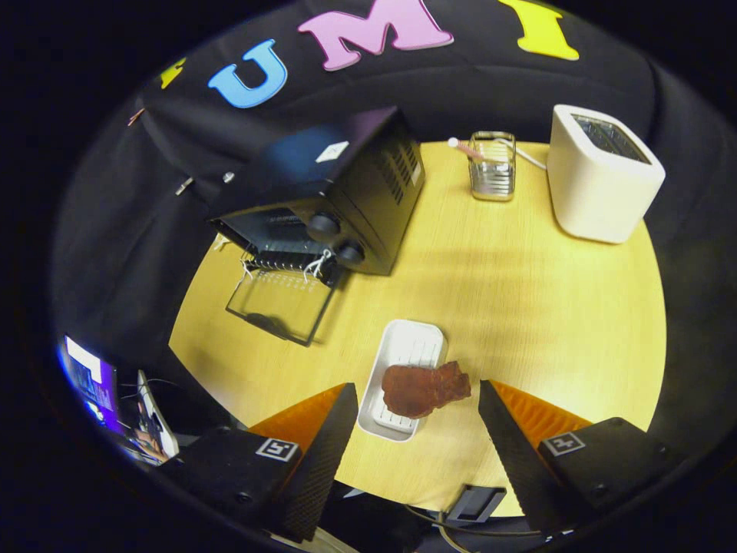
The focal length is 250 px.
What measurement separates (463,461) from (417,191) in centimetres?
46.4

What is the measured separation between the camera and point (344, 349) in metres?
0.35

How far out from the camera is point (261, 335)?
44.8cm

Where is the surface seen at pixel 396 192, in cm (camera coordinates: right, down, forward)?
(3.6, -13.8, 34.1)

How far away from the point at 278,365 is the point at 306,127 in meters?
0.78

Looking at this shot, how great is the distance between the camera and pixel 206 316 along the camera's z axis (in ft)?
1.97

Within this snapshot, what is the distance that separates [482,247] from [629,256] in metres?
0.23

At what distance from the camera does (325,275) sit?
1.252ft

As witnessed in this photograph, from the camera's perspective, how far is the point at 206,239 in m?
1.02

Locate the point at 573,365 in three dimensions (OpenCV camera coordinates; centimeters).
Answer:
(22.4, 11.5, 19.5)

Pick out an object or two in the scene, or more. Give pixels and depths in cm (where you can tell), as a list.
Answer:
- round wooden table (530, 307): 25.8 cm
- white ridged tray (407, 350): 27.4 cm
- small wire holder (493, 173)
- white slot toaster (598, 180): 15.8 cm
- pale-tipped stick (468, 150): 28.4 cm
- black toaster oven (345, 191): 25.0 cm

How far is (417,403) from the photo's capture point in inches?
8.33

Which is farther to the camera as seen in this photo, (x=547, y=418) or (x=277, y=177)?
(x=277, y=177)

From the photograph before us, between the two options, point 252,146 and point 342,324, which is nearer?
point 342,324

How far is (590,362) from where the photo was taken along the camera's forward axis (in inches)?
7.24

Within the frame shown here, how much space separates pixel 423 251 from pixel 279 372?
33.3 cm

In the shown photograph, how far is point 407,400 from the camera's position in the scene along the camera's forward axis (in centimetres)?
21.8

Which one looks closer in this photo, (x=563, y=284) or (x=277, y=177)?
(x=563, y=284)
